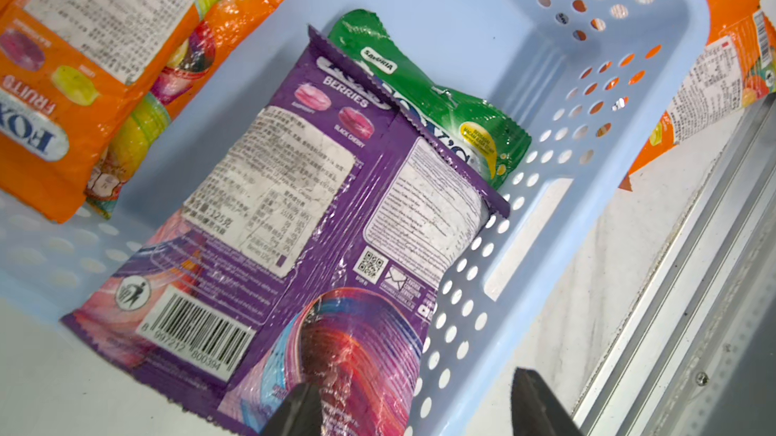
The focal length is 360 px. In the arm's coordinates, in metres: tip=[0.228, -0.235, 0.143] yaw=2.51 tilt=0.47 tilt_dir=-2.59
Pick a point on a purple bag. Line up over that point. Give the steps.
Purple bag: at (277, 290)
Going straight down, the gripper lands at: (370, 315)
Offset right in the image ≈ -0.038 m
Offset up in the image ≈ 0.012 m
Image right, in the arm's axes = (cos(yaw), sin(yaw)) = (cos(2.51), sin(2.51)) = (-0.807, 0.590)
Image up, in the arm's axes = (-sin(yaw), cos(yaw)) = (-0.590, -0.807)
Move = offset right × image right + offset up × image up = -0.038 × (-0.807, 0.590) + 0.012 × (-0.590, -0.807) = (0.024, -0.032) m
Goal = tip + move = (0.228, -0.235) + (0.024, -0.032) = (0.252, -0.267) m
Length of the move = √(0.024² + (-0.032)²) = 0.040 m
Lined up to begin with (within 0.02 m)? 0.040 ≥ 0.02, so no
